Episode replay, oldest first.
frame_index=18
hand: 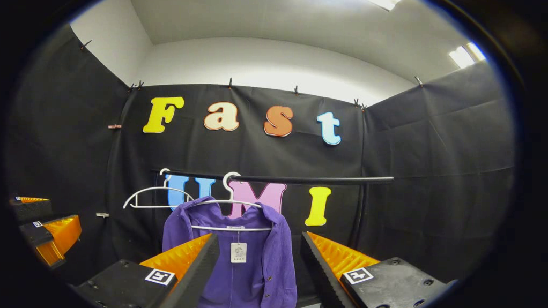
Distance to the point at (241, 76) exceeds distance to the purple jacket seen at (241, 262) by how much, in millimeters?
1055 mm
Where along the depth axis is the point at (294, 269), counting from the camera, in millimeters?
432 mm
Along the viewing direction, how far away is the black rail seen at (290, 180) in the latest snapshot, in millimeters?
397 mm
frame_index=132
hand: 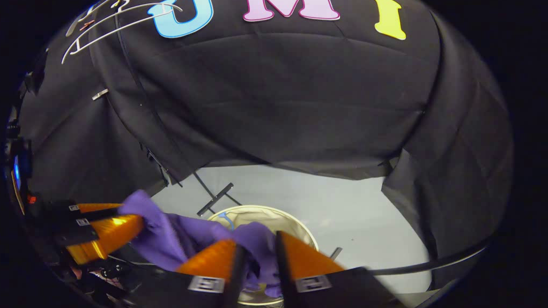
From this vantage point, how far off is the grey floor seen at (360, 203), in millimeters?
953 mm
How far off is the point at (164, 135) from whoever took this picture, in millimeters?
869 mm
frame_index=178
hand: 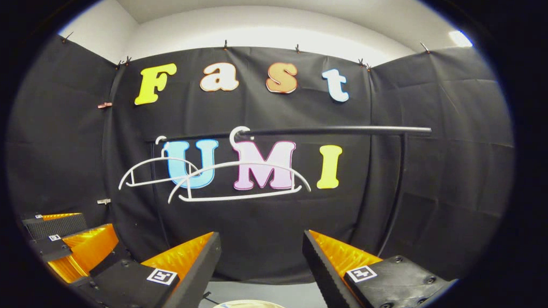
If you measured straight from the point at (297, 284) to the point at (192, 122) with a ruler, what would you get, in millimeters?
1540 mm
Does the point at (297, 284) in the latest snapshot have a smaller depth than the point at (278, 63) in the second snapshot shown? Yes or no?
no
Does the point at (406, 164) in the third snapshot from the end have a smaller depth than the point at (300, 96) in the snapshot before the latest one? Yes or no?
no
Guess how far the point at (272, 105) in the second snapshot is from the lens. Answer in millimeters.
699 mm
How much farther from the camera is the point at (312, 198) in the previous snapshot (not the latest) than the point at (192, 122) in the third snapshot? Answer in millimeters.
157 mm
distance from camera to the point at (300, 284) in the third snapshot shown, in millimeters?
977 mm
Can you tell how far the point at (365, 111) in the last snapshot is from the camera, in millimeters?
1104 mm
